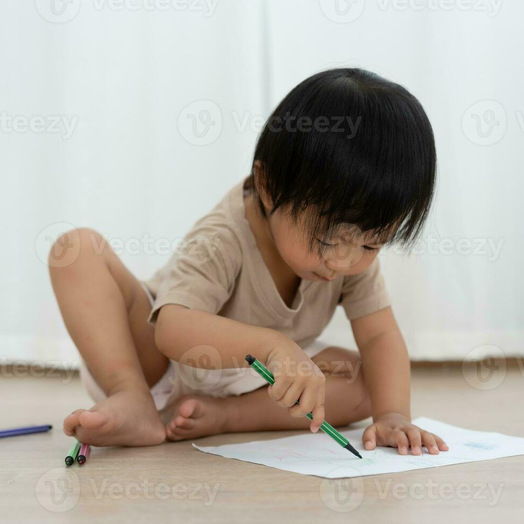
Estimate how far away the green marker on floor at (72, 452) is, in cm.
74.7
